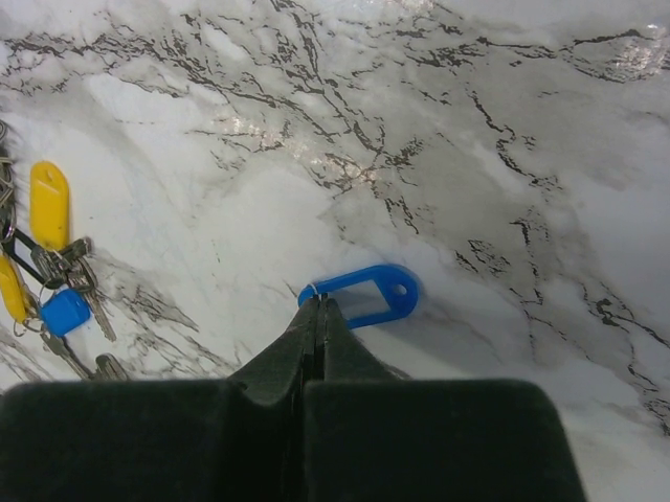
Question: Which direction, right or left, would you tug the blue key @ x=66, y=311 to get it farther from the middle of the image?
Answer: Left.

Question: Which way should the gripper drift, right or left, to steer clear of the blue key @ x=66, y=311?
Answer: Right.

